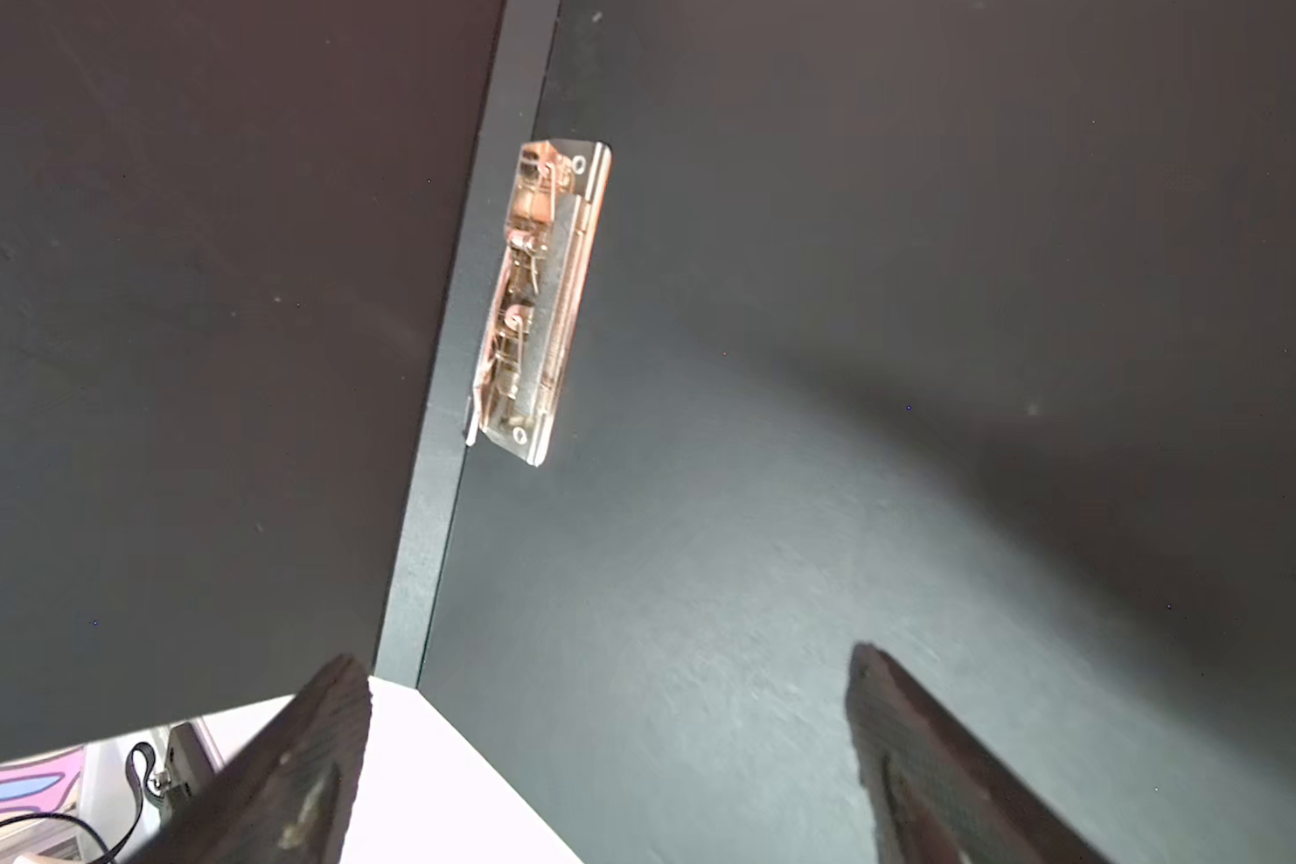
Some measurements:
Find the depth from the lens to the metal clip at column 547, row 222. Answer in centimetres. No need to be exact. 19
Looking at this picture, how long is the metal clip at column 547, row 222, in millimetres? 97
